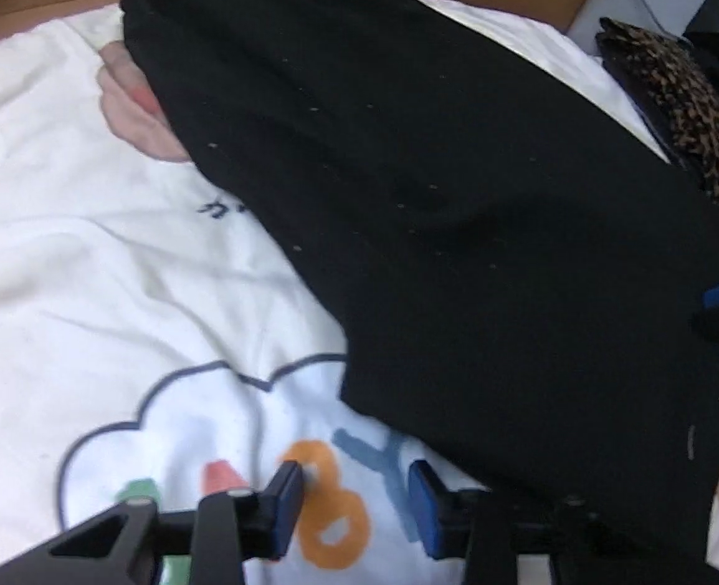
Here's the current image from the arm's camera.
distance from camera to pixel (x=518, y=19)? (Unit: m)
0.443 meters.
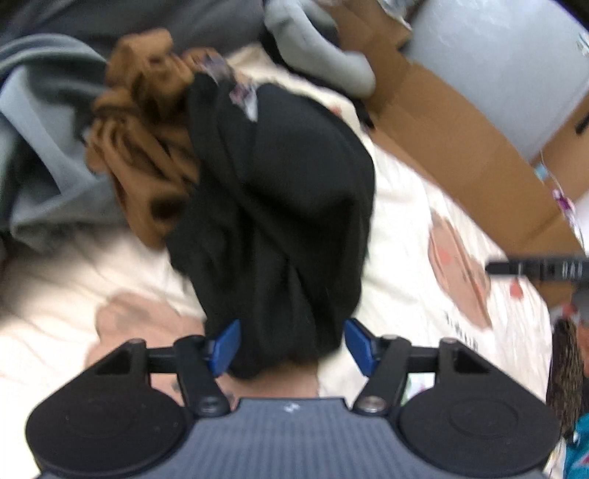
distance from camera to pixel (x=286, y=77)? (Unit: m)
0.419 meters.
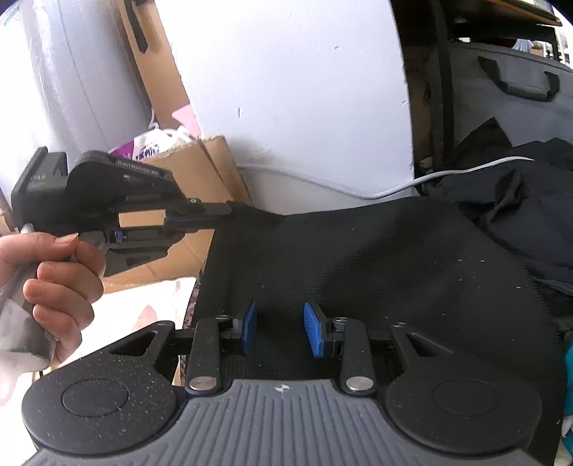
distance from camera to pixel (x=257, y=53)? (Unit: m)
0.218 meters.
